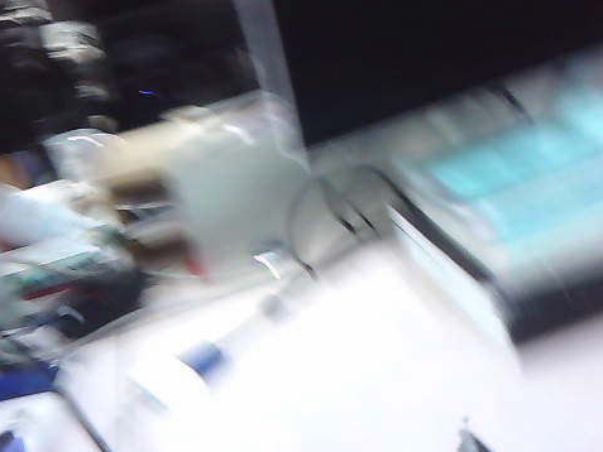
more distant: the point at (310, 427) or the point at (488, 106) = The point at (488, 106).
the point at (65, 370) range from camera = 568 millimeters.
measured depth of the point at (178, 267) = 705 millimeters.
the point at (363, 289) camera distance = 603 millimeters.
